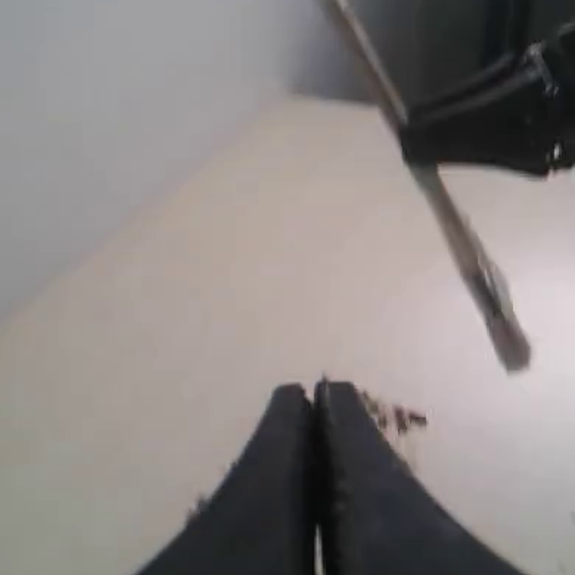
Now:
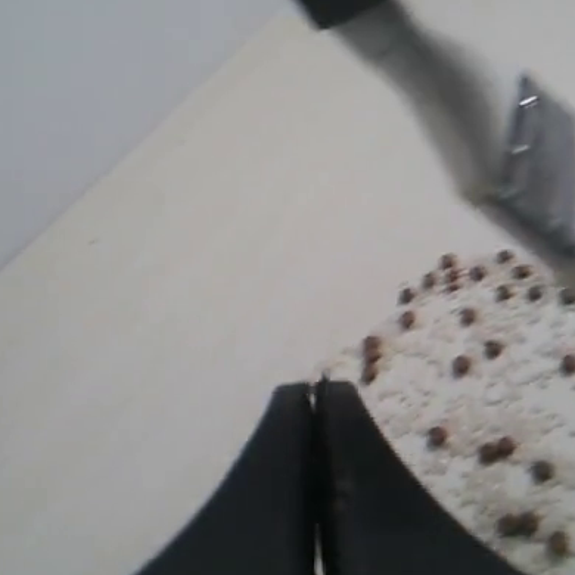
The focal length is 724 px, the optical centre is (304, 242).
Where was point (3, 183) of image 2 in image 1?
out of view
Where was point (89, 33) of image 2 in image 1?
[81, 192]
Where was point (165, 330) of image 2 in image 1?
[142, 437]
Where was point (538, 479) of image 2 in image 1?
hidden
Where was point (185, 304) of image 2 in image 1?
[155, 417]
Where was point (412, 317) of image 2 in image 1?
hidden
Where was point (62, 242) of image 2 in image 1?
[35, 353]
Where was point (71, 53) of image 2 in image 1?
[66, 207]
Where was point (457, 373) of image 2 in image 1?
hidden
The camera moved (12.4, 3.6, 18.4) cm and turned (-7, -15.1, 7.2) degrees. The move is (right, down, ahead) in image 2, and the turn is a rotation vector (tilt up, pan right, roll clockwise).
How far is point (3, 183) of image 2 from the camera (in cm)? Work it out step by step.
In image 1: out of view, so can't triangulate
Depth by eye: about 52.3 cm
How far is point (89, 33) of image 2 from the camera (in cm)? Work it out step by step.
In image 1: (81, 192)
Lens distortion: small
Without the rotation = (81, 192) rotated by (7, 15.1, -7.2) degrees = (267, 122)
Shift in x = 267 - 89 = 178 px
Pixels from centre = 267 - 304 = -37 px
Depth = (focal length * move right - pixels from centre * move ahead) / shift = (724 * 12.4 - (-37) * 18.4) / 178 = (8977.6 - (-680.8)) / 178 = 9658.4 / 178 = 54.3 cm
